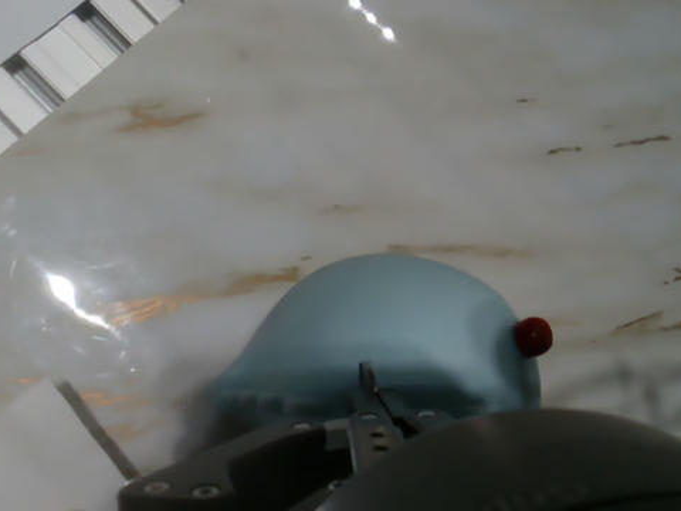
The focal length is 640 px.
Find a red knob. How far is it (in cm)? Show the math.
Position in the image: (531, 331)
Endpoints: (533, 318), (533, 356)
Size in pixels = 356 - 318 = 38 px
Real size ≈ 1.3 cm
Distance from the camera = focal length × real size / size in pixels = 640 × 1.3 / 38 = 21.9 cm
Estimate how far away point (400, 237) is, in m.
0.341
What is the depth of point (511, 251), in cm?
35.3
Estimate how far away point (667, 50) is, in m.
0.390
